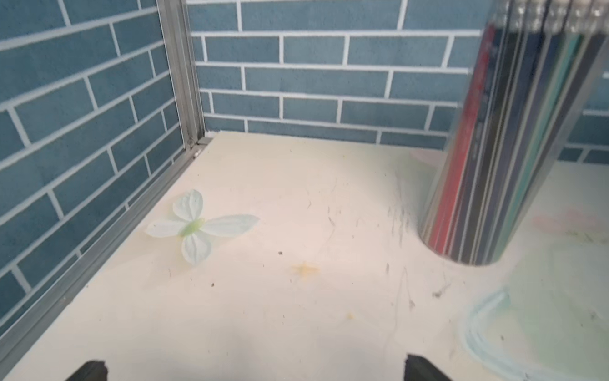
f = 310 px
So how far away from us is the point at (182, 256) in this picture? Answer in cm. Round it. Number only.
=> 28
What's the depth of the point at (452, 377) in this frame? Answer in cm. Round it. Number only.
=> 21
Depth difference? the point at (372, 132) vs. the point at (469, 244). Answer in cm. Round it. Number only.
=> 21
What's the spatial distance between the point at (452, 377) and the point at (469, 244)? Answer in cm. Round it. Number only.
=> 10
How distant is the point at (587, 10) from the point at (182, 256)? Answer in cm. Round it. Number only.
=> 31
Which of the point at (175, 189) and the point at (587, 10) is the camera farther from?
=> point at (175, 189)
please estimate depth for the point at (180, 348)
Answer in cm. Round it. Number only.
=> 21
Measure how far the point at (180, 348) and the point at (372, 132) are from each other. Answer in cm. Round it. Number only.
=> 38
